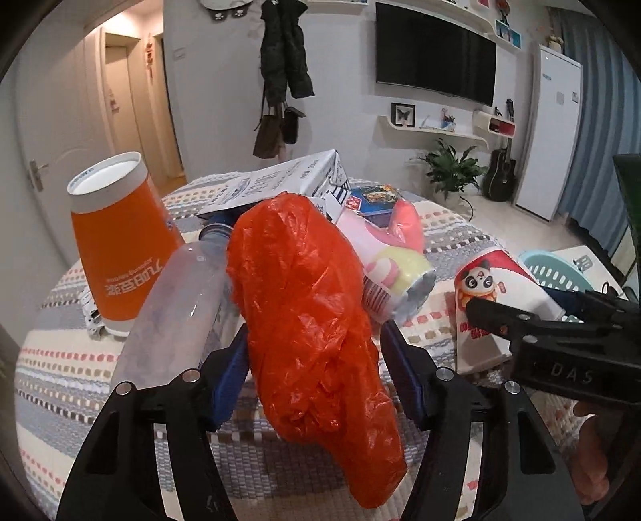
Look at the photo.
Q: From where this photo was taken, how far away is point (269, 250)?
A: 0.09 meters
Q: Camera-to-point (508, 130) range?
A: 1.43 meters
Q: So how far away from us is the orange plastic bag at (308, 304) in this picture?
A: 0.09 meters
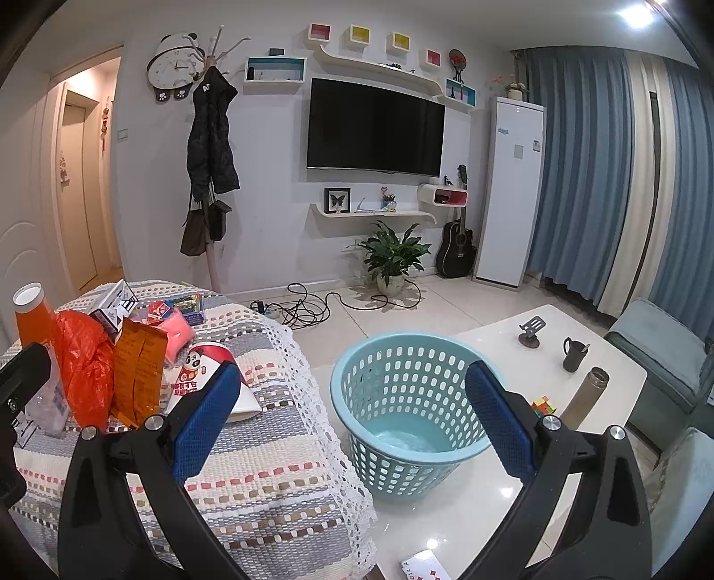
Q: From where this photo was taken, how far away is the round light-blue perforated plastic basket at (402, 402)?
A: 0.54 meters
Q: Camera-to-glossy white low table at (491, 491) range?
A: 0.39 meters
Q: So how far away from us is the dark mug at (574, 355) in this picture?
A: 0.70 meters
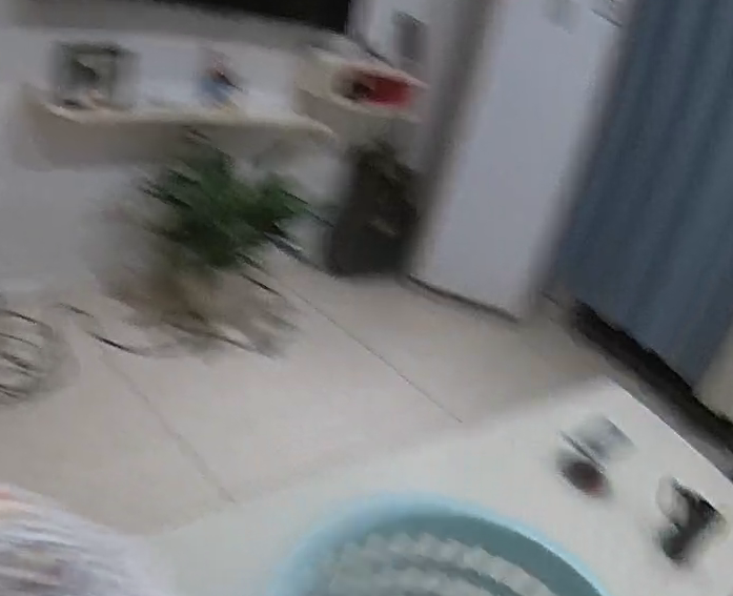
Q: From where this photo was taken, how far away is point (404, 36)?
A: 2.32 meters
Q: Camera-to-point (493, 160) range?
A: 2.38 meters
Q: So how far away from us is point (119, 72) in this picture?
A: 1.60 meters
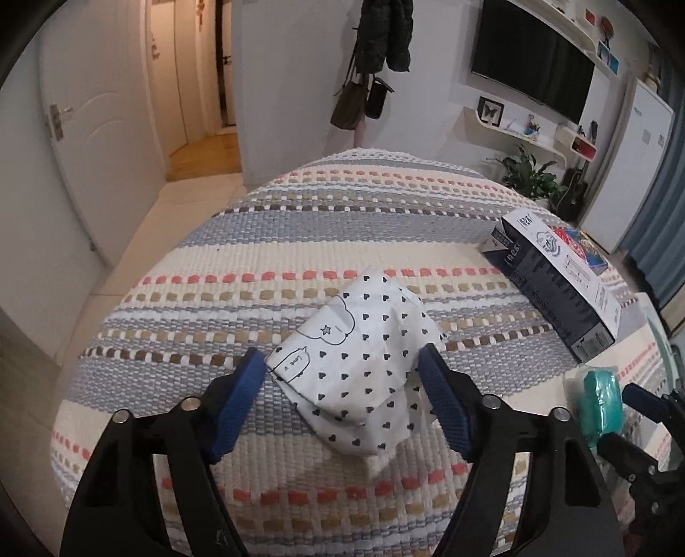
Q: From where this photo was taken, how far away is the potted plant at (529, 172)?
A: 1.29 meters
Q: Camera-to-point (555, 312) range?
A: 0.16 meters
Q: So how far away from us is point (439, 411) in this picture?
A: 0.09 meters
